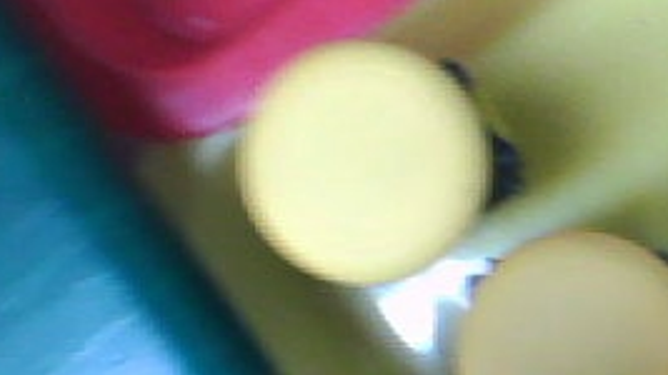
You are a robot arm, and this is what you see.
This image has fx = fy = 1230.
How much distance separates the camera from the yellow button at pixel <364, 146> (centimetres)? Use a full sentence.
The estimated depth of the yellow button at pixel <364, 146> from the camera is 19 cm.

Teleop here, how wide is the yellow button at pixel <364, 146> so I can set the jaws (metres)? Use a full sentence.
The physical width of the yellow button at pixel <364, 146> comes out to 0.04 m.

